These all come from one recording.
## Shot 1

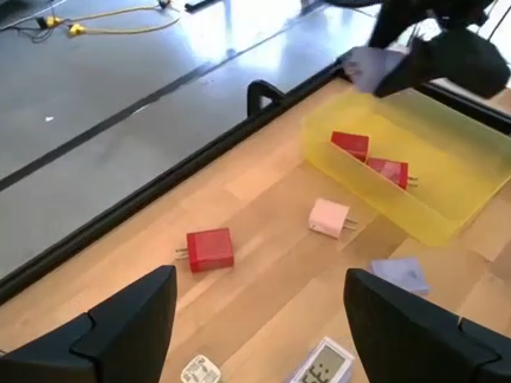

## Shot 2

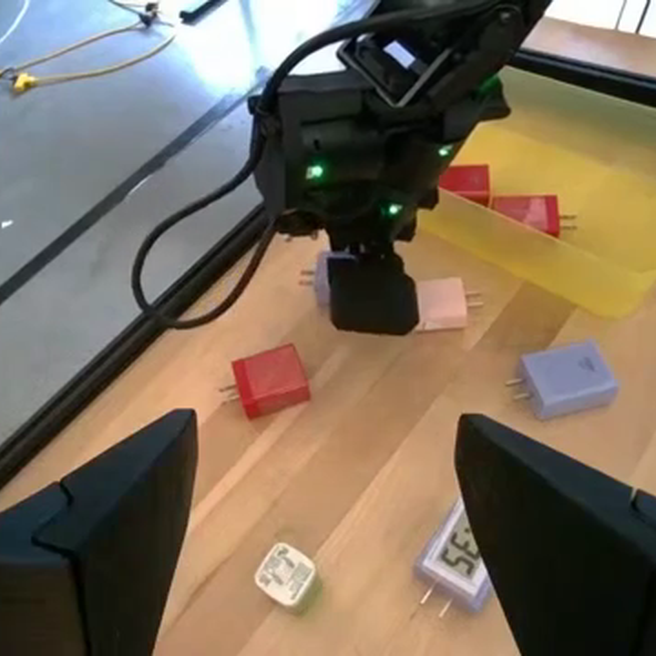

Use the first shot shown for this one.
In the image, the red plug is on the right.
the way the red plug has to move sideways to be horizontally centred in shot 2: left.
